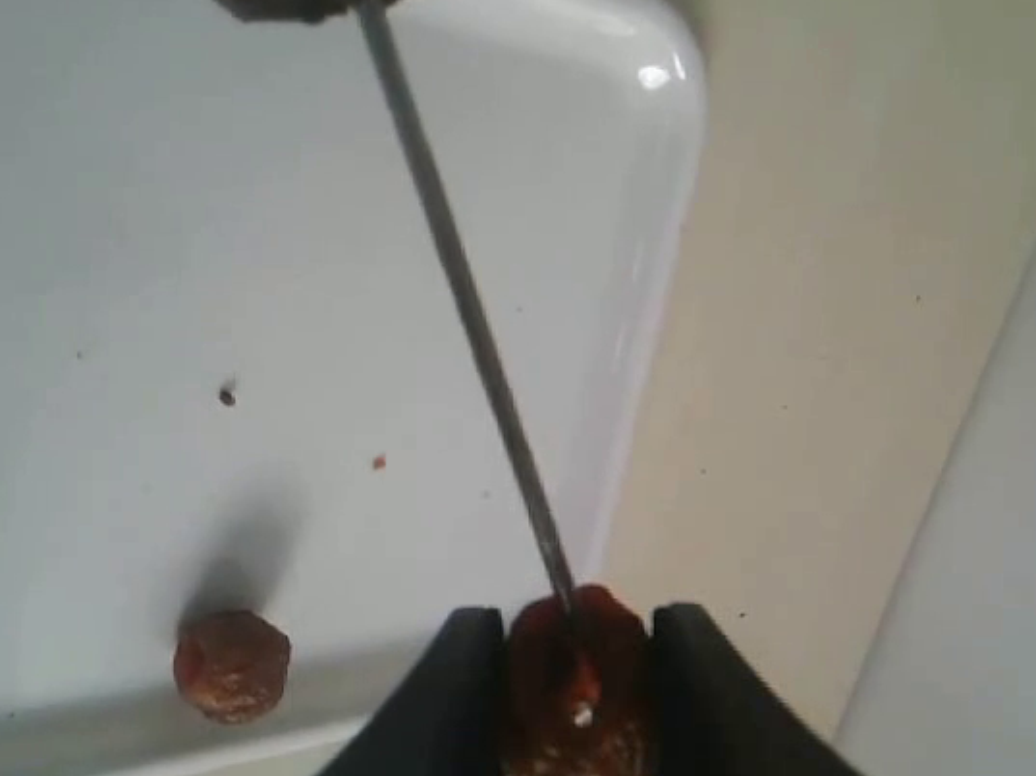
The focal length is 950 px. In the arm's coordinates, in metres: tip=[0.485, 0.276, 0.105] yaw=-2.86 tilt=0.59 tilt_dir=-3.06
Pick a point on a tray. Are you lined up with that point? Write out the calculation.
Tray: pixel (209, 329)
Where the gripper would land: (271, 354)
Error right in the image ~ -0.012 m
Error up in the image ~ 0.009 m
Image right, in the arm's axes = (cos(yaw), sin(yaw)) = (cos(-2.86), sin(-2.86)) = (-0.961, -0.278)
Image up, in the arm's axes = (-sin(yaw), cos(yaw)) = (0.278, -0.961)
Move = error right * image right + error up * image up = -0.012 * (-0.961, -0.278) + 0.009 * (0.278, -0.961) = (0.014, -0.005) m
Target = tip + move = (0.485, 0.276) + (0.014, -0.005) = (0.499, 0.271) m
Distance to move = sqrt(0.014**2 + (-0.005)**2) = 0.015 m
Lined up (within 0.02 m)? 0.015 < 0.02, so yes
